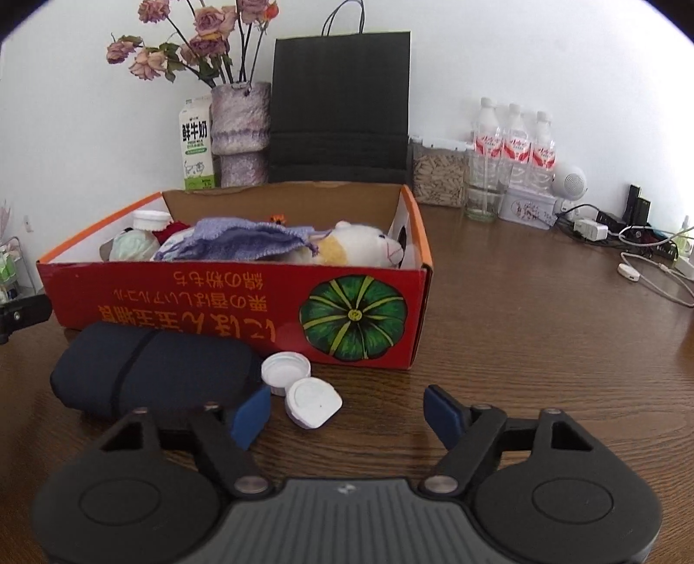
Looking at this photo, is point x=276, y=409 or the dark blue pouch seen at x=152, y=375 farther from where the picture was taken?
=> point x=276, y=409
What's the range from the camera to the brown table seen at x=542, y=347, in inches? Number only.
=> 8.6
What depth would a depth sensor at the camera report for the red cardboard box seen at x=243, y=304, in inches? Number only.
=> 7.1
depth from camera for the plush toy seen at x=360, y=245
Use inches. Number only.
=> 9.6
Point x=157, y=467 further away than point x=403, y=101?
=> No
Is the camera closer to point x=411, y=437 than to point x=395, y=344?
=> Yes
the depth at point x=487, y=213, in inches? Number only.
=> 19.4
